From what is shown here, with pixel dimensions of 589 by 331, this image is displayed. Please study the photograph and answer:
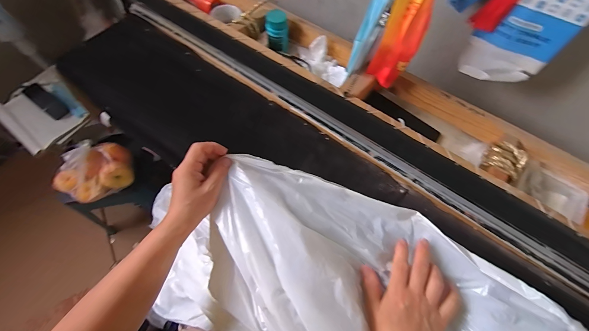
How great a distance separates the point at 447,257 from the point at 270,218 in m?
0.29

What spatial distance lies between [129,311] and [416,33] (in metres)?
0.55

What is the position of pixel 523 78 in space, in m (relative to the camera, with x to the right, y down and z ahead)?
(0.393, -0.149, 0.443)

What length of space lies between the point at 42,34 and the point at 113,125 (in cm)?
63.6

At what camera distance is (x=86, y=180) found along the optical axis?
784 mm

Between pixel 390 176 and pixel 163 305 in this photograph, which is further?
pixel 163 305

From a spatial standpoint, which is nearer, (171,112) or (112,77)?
(112,77)

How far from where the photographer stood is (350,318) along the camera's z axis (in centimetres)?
33.0

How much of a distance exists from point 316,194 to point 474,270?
259mm

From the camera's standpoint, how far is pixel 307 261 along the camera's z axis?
33.6 centimetres

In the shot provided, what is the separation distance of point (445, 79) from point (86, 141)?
3.293ft

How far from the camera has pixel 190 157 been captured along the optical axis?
1.199 ft

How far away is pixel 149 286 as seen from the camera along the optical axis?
13.03 inches

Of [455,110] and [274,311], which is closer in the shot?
[274,311]

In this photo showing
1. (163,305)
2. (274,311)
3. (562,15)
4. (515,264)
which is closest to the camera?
(274,311)

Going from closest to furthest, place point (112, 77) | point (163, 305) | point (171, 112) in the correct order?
point (163, 305) → point (112, 77) → point (171, 112)

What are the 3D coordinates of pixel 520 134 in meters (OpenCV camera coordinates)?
(0.398, -0.054, 0.454)

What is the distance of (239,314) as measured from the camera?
15.49 inches

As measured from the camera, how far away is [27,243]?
1.07m

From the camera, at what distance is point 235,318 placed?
0.40m

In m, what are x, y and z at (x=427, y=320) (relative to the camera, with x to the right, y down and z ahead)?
(0.175, 0.204, 0.338)

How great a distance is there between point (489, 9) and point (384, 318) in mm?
492

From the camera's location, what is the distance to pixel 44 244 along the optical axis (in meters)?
1.09
